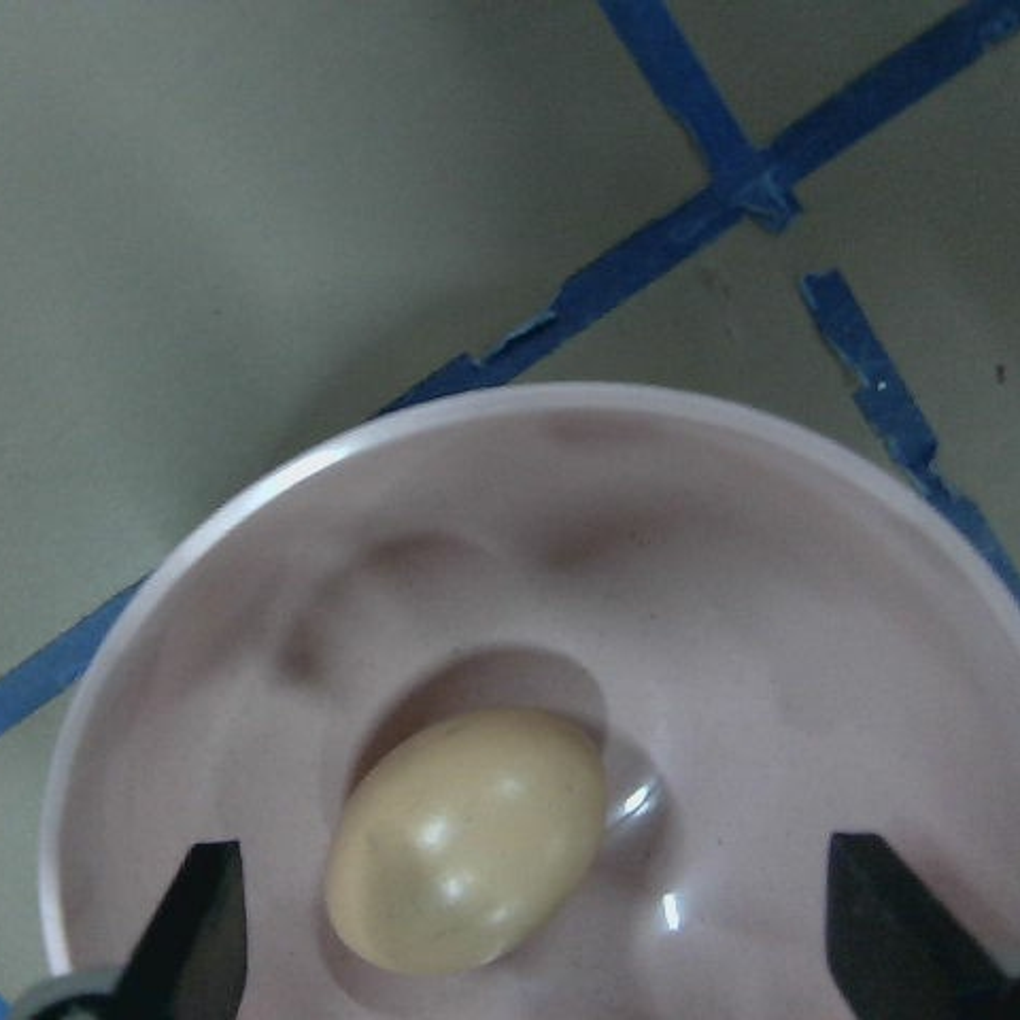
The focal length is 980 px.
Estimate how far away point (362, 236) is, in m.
0.188
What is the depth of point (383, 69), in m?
0.182
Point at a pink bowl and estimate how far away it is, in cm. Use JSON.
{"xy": [793, 659], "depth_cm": 18.3}
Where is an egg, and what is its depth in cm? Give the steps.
Position in the image: (468, 838)
Edges: (353, 950), (577, 727)
Apparent size = √((577 − 353)² + (950 − 727)²) = 316 px
Physical size ≈ 5.9 cm
Depth = focal length × physical size / apparent size = 980 × 5.9 / 316 = 18.3 cm
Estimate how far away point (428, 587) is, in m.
0.192
